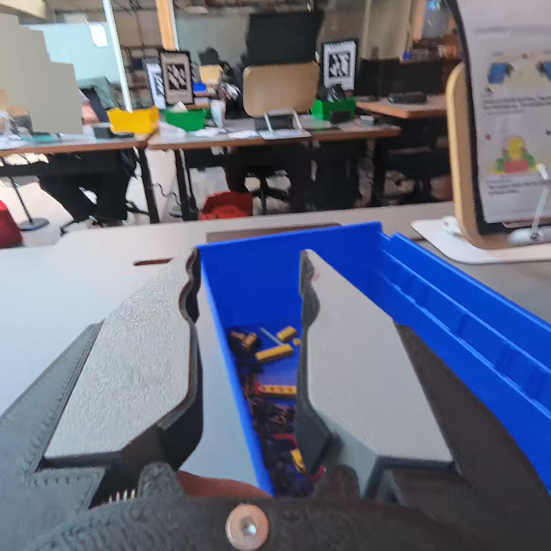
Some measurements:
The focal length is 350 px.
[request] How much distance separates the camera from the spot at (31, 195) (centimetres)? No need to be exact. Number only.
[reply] 305
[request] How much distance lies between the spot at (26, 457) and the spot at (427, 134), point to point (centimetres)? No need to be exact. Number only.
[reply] 246
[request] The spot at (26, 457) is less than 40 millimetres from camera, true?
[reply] Nope.
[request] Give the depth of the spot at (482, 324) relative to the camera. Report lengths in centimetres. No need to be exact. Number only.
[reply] 28
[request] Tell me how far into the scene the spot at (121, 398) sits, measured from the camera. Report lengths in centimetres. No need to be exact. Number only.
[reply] 7
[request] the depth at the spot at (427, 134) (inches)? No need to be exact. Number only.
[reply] 85
